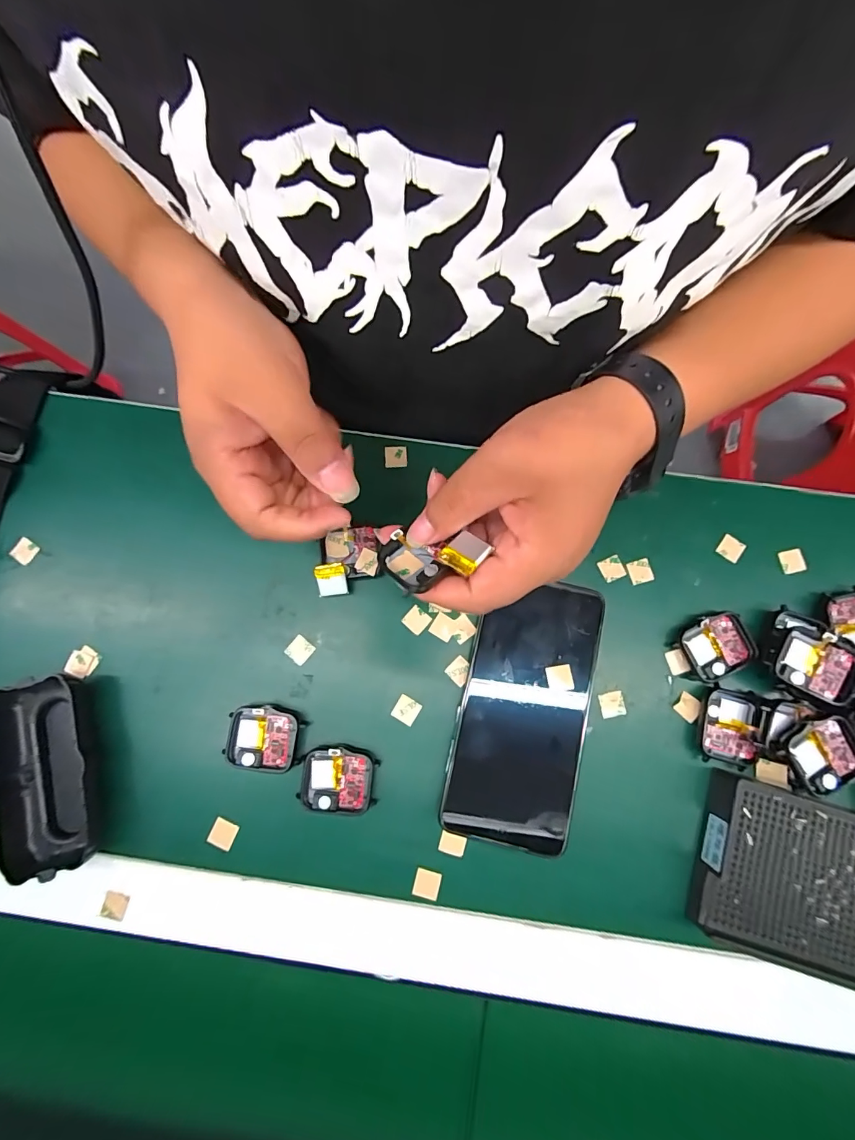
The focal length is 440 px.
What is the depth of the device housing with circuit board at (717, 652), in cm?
29.0
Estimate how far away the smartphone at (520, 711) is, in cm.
28.2
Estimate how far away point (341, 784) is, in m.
0.271
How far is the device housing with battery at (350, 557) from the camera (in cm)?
29.6
